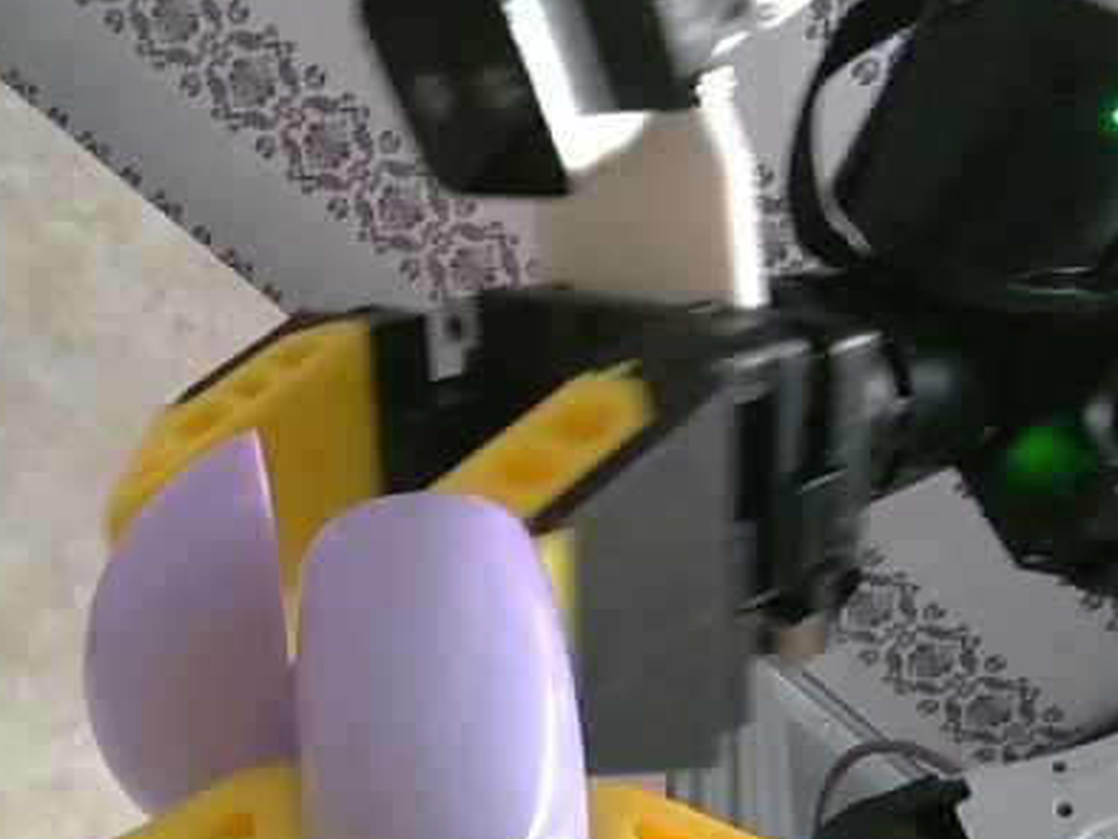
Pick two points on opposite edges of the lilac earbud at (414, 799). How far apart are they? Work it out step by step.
Physical size ≈ 1.9 cm
Edges: (306, 806), (585, 790)
Size in the image = √((585 - 306)² + (806 - 790)²) = 279 px
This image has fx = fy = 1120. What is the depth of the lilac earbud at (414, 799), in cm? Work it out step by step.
Distance from the camera = focal length × physical size / size in the image = 1120 × 1.9 / 279 = 7.6 cm
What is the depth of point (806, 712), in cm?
76.3
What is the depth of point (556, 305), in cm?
20.2
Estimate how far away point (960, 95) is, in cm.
20.9
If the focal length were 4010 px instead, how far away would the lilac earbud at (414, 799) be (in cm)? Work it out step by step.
Distance from the camera = focal length × physical size / size in the image = 4010 × 1.9 / 279 = 27.3 cm
